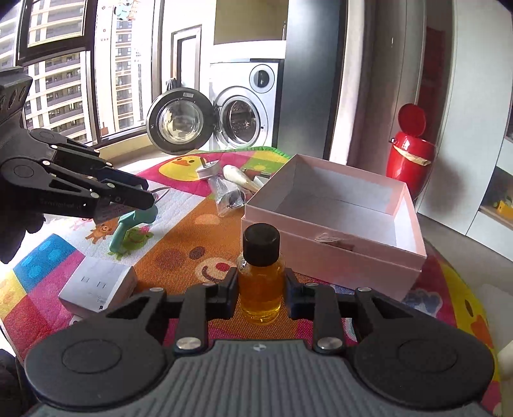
**Question:** Which way, closer to the camera or farther from it, must the small amber bottle be carried to arrive at the washing machine @ (x=244, y=119)?
1. farther 2. closer
**Answer:** 1

**Question:** Could you check if the white box @ (x=96, y=284) is to the left or right of the small amber bottle in this image?
1. left 2. right
**Answer:** 1

**Question:** To get the white box @ (x=96, y=284) over to the washing machine @ (x=244, y=119), would it have to go right or left in the image?
1. right 2. left
**Answer:** 1

**Question:** For reaching the small amber bottle, does the washing machine @ (x=244, y=119) go up or down in the picture?
1. down 2. up
**Answer:** 1

**Question:** To get to the white box @ (x=96, y=284), which way along the depth axis does the washing machine @ (x=244, y=119) move, closer to the camera or farther from it?
1. farther 2. closer
**Answer:** 2

**Question:** From what you can see on screen, is the white box @ (x=96, y=284) up or down from the washing machine @ (x=244, y=119)?
1. up 2. down
**Answer:** 2

**Question:** Is the small amber bottle narrow enough to be grasped by fingers that can open only to 0.013 meters?
1. Yes 2. No
**Answer:** 2

